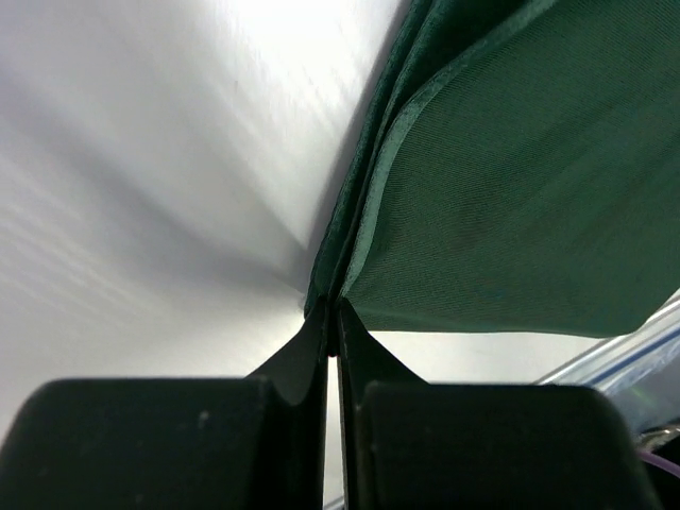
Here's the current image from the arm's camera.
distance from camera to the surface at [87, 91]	9 cm.
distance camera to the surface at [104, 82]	9 cm.
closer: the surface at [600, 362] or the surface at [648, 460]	The surface at [600, 362].
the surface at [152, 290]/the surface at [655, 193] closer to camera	The surface at [152, 290].
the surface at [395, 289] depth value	16 cm.
